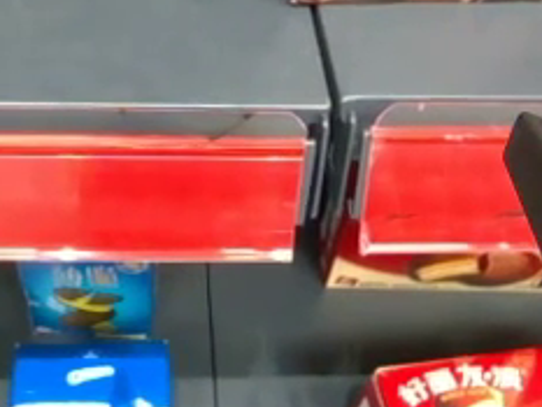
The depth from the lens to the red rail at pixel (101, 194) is 21.7 centimeters.
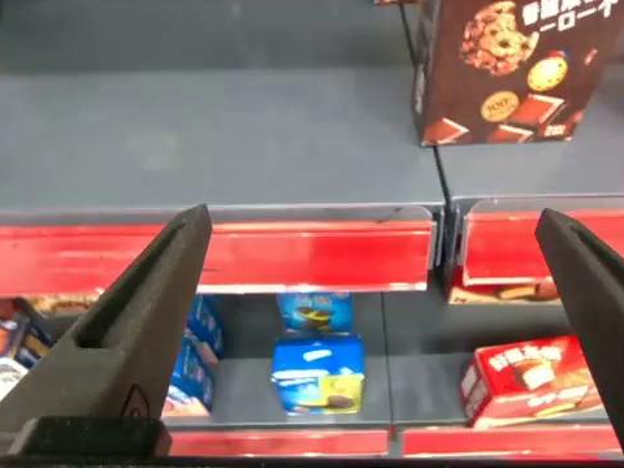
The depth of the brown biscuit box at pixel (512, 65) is 20.1 centimeters.
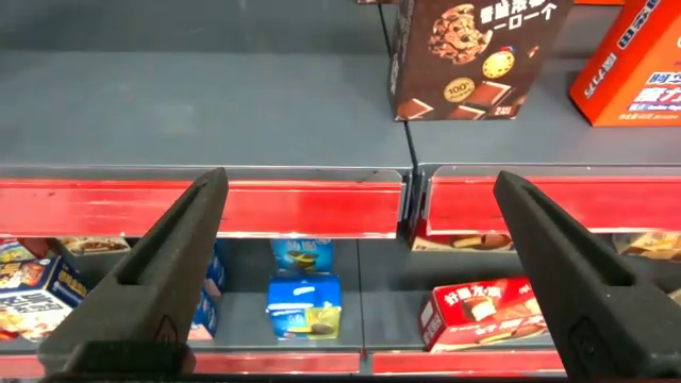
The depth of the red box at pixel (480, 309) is 45.9 centimeters.
